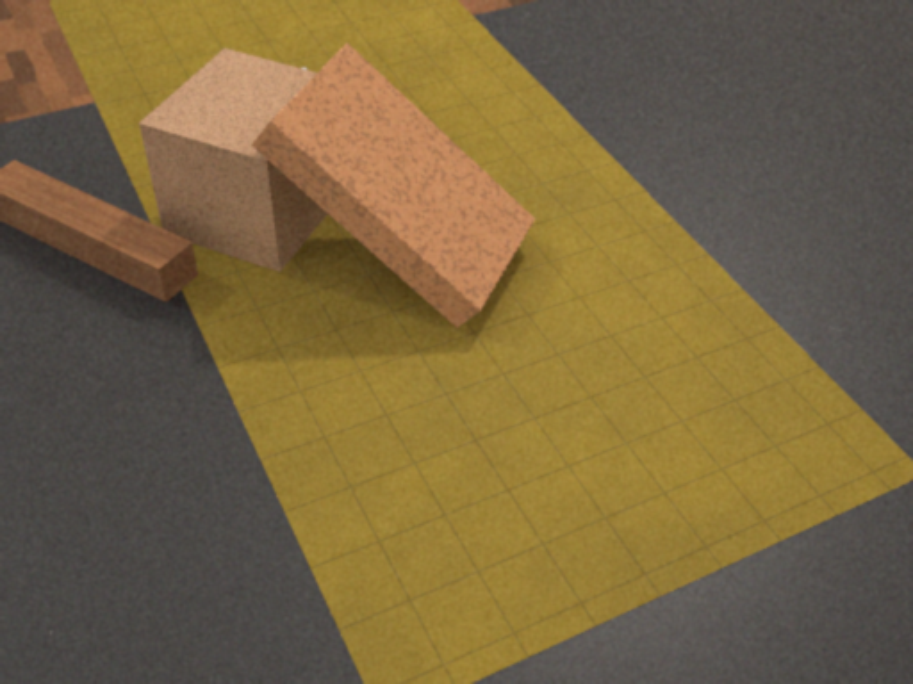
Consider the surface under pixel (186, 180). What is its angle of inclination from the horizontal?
90 deg
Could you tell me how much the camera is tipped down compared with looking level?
46 deg
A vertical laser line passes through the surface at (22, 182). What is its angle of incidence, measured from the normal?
0 deg
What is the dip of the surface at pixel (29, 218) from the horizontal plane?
89 deg
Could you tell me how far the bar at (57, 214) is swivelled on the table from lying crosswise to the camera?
31 deg
